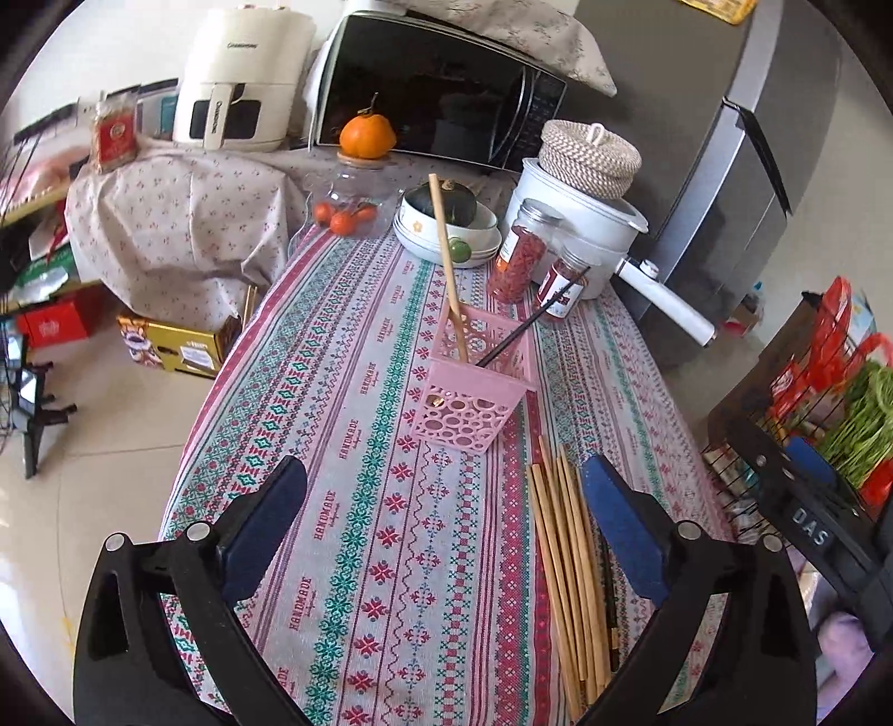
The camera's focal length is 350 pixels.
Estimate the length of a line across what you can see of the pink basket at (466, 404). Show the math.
Physical size: about 11.7 cm
Edge pixels: (463, 450), (498, 315)
Size in the image = sqrt((498 - 463)^2 + (450 - 315)^2) = 139 px
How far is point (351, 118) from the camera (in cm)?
44.0
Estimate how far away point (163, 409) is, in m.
0.509
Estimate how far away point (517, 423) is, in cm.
33.8
